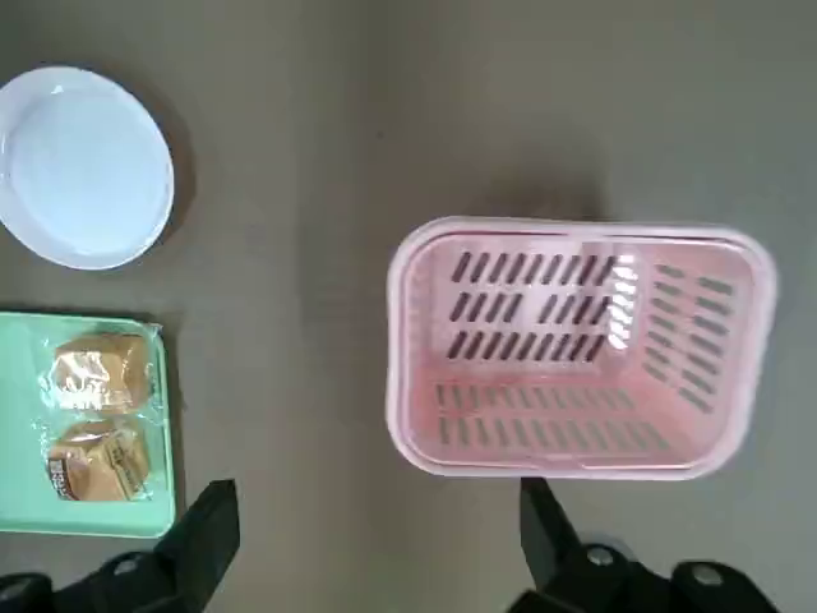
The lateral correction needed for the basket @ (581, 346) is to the right.
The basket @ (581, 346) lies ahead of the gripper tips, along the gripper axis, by 36.3 centimetres.
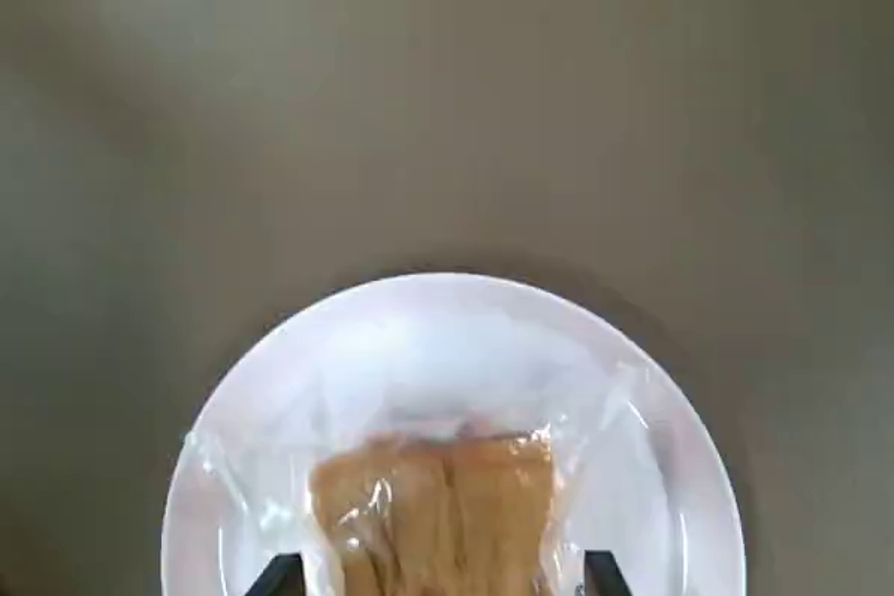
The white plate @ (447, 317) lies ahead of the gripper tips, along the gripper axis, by 4.4 centimetres.
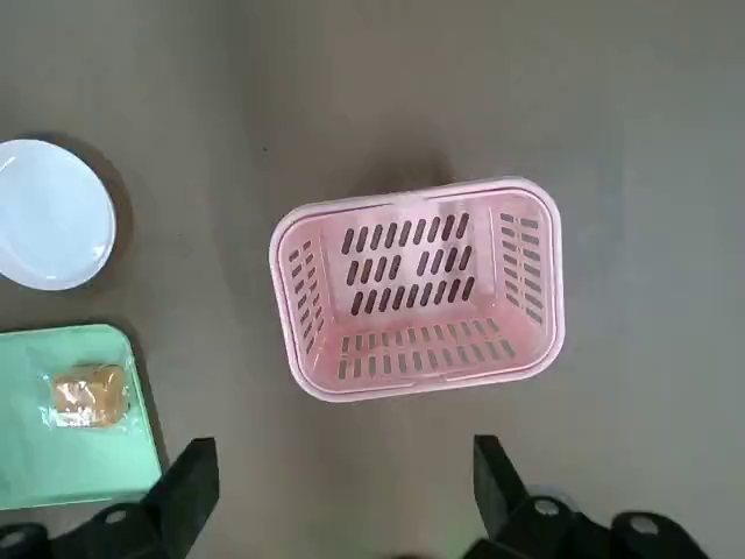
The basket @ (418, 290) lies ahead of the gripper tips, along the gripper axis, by 43.4 centimetres.
